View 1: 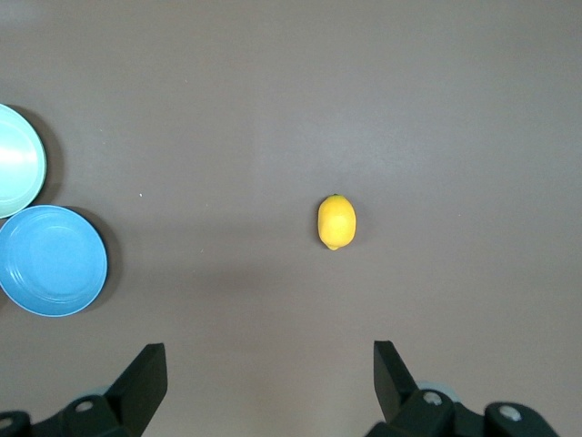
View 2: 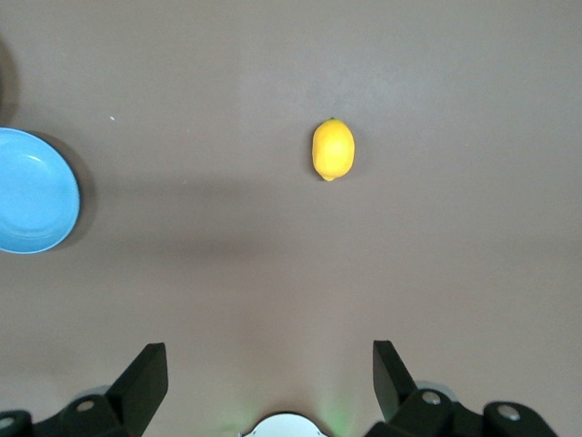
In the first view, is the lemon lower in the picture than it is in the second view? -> Yes
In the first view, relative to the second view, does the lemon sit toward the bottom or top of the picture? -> Bottom
